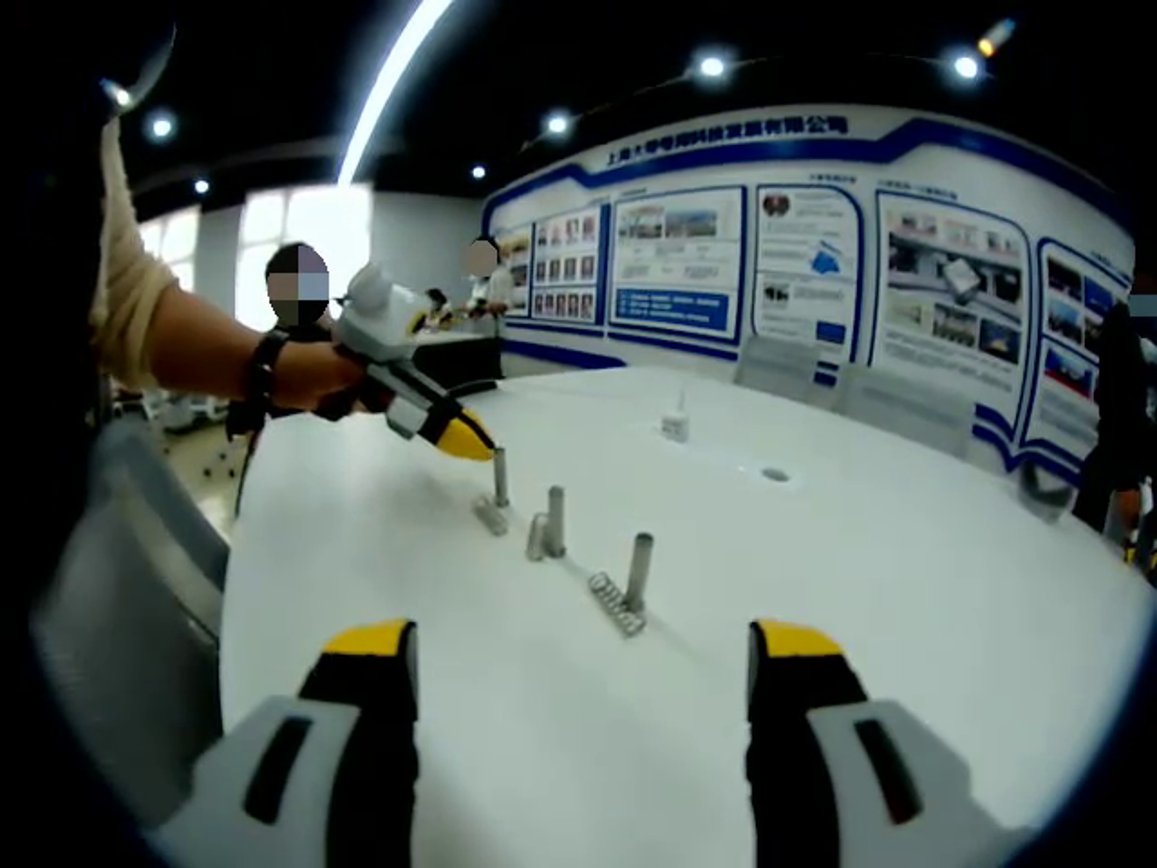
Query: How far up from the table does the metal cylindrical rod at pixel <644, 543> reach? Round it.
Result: 2 inches
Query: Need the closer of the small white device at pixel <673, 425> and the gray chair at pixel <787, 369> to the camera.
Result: the small white device
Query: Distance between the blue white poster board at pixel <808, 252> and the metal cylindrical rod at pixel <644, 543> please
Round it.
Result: 87 inches
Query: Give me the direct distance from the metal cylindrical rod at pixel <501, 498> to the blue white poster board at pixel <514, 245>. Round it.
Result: 166 inches
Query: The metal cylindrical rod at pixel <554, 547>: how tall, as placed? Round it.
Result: 2 inches
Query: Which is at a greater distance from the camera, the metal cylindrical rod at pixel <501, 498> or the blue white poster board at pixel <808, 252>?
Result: the blue white poster board
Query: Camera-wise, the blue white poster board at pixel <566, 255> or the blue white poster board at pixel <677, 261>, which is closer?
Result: the blue white poster board at pixel <677, 261>
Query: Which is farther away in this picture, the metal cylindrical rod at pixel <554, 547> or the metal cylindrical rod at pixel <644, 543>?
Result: the metal cylindrical rod at pixel <554, 547>
